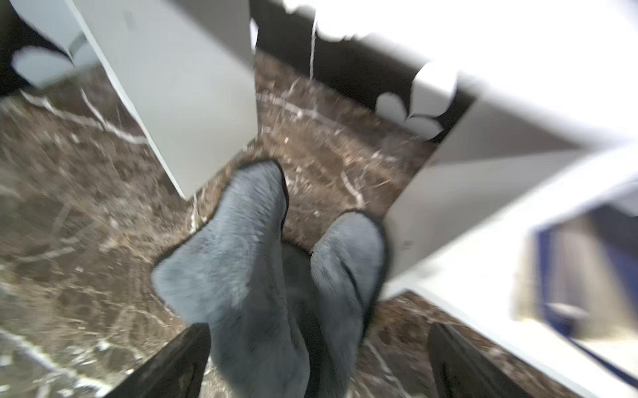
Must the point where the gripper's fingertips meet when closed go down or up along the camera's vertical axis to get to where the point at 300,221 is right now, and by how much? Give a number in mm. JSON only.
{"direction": "up", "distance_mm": 29}

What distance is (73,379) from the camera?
0.19 meters

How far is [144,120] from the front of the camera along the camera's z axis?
18.7 cm

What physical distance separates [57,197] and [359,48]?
480 millimetres

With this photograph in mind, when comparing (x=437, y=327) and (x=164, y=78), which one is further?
(x=164, y=78)

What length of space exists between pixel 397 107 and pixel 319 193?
0.822ft

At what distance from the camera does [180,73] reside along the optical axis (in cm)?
19.7

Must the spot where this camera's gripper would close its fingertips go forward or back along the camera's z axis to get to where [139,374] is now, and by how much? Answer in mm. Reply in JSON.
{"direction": "back", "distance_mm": 35}

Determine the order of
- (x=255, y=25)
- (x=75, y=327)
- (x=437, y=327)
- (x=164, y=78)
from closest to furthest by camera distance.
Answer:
(x=437, y=327), (x=164, y=78), (x=75, y=327), (x=255, y=25)

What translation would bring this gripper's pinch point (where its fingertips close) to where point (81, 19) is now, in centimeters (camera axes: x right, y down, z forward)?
(-13.9, -15.0, 3.3)

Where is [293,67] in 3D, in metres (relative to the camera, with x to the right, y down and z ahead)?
(-0.048, -0.279, 0.489)

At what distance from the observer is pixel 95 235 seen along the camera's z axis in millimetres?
249

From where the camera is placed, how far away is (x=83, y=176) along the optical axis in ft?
0.93

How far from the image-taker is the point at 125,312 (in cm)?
21.9

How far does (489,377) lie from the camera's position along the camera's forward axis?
0.213 feet

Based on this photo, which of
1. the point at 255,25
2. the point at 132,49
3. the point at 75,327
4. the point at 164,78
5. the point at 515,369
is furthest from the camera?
the point at 255,25

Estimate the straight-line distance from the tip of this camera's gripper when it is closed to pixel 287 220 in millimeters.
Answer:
207

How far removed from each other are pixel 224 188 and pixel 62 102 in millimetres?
285

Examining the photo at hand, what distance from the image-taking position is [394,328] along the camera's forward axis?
0.25 meters

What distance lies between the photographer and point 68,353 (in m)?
0.20

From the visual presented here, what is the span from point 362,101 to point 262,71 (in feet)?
0.69

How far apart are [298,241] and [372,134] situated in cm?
23.8

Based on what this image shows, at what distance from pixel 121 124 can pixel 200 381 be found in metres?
0.39

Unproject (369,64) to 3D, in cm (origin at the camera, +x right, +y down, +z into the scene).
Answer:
(9.8, -23.9, 40.9)

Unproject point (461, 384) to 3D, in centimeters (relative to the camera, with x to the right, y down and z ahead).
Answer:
(4.8, 5.5, 7.3)

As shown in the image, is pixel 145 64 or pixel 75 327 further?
pixel 75 327
